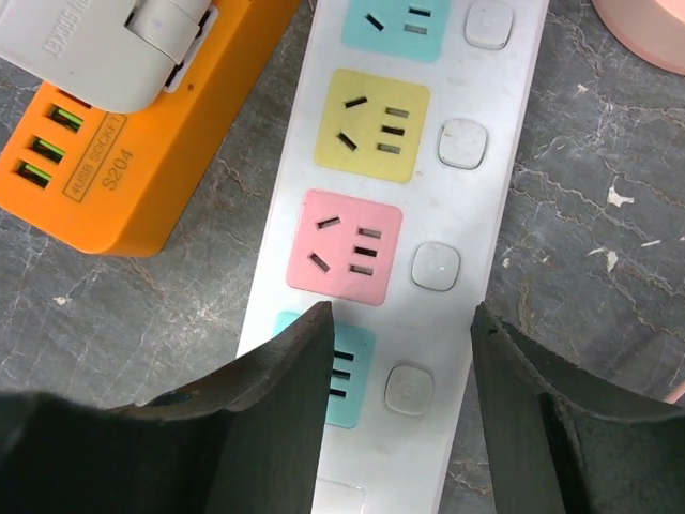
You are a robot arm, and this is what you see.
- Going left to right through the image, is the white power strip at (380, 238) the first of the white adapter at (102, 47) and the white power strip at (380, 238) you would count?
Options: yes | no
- no
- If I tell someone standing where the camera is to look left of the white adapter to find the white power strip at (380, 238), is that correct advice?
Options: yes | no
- no
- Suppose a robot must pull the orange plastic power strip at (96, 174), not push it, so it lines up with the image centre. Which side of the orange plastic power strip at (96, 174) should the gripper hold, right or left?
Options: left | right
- right
